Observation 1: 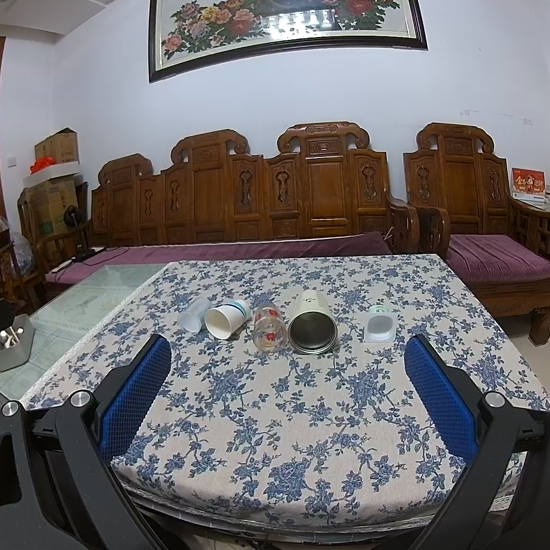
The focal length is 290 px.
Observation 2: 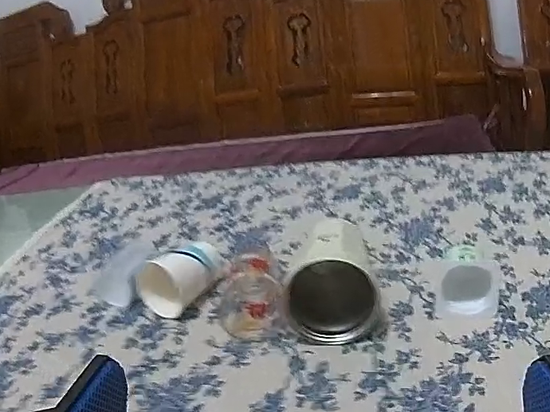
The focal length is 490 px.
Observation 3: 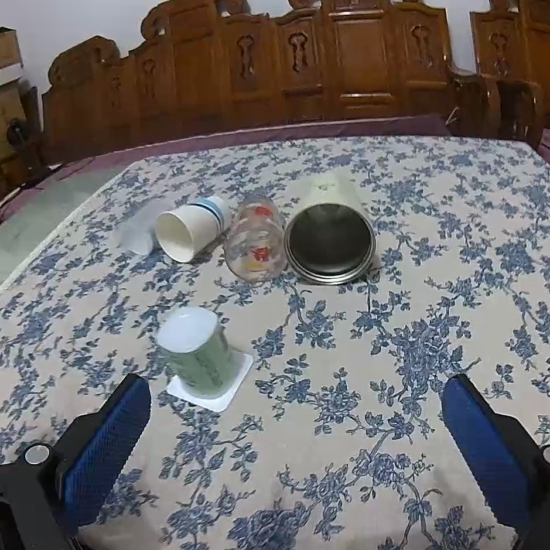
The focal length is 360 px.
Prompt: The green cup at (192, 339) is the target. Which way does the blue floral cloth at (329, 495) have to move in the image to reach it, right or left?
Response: left

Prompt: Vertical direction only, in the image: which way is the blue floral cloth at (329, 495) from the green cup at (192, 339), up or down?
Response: down

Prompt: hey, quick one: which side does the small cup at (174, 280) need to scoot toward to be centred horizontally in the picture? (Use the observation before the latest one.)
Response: right

